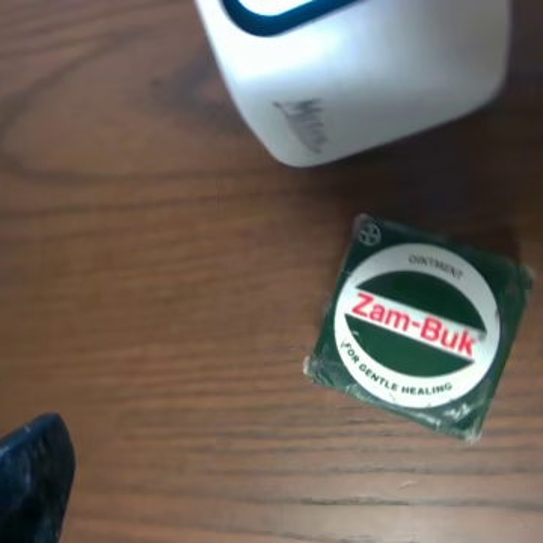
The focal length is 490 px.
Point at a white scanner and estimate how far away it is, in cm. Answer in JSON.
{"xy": [350, 73], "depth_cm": 14.5}
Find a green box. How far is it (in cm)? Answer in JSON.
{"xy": [448, 349], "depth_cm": 17.1}
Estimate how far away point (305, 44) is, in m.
0.144
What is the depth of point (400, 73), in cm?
14.9
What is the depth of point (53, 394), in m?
0.236
